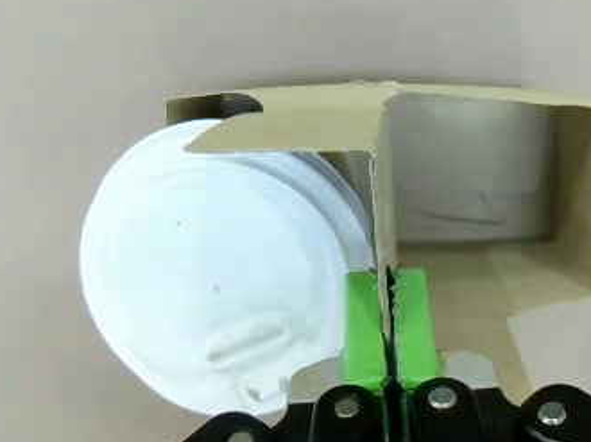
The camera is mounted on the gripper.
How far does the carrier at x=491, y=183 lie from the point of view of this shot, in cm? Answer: I'd estimate 37.2 centimetres.
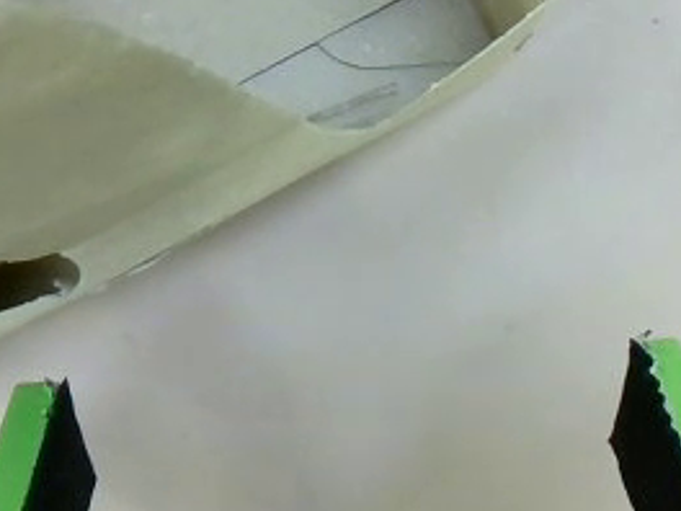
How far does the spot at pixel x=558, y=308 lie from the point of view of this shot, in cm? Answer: I'd estimate 23.6 centimetres.
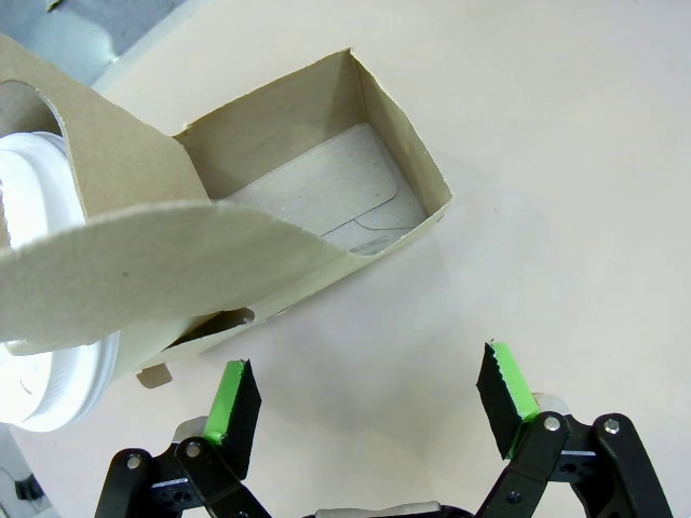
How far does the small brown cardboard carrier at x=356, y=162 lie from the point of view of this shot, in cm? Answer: I'd estimate 24.5 centimetres.
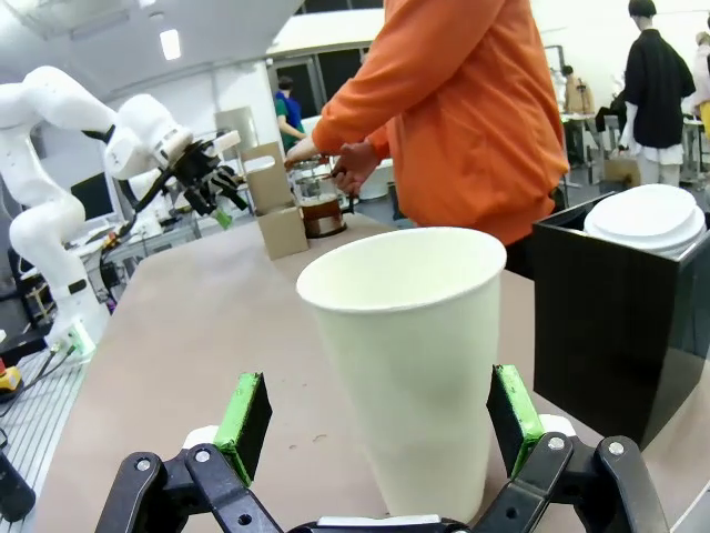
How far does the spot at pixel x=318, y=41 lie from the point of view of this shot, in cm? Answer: I'd estimate 596.7 centimetres.
